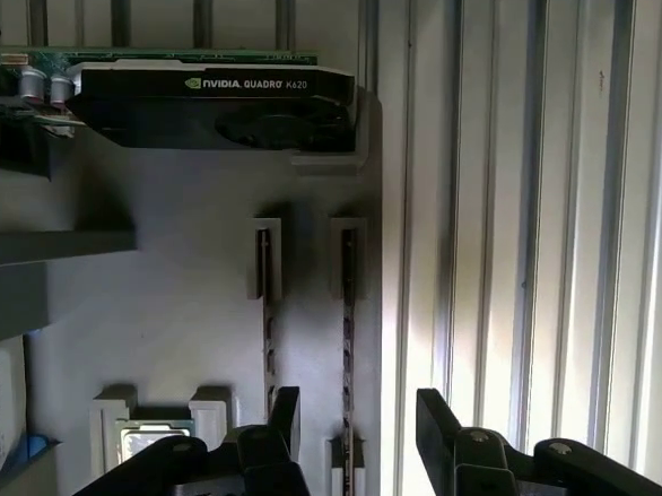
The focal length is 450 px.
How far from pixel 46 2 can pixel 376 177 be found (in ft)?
0.571

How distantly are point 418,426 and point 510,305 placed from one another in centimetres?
9.8

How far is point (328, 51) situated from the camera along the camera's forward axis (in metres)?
0.208

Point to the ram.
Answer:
(347,337)

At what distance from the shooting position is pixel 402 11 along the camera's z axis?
20.7cm

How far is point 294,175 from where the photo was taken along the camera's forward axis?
0.207 m

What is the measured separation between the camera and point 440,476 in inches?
4.50

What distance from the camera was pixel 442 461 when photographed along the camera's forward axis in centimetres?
11.3

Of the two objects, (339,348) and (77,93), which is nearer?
(77,93)

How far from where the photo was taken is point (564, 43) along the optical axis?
0.208 meters

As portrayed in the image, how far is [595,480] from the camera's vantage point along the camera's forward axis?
3.63 inches

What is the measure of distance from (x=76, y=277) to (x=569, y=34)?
257mm

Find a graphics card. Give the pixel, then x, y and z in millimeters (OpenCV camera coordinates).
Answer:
[216, 104], at (-35, -44, 139)

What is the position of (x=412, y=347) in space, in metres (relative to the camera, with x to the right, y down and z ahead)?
(0.040, 0.048, 0.216)

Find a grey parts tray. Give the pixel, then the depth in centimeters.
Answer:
[182,313], 21.1 centimeters

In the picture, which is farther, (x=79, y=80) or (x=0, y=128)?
(x=0, y=128)

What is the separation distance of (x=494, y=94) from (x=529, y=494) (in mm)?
171

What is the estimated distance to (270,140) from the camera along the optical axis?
0.181 metres

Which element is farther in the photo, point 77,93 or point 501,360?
point 501,360

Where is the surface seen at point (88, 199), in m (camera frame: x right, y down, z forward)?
(-0.113, -0.023, 0.207)
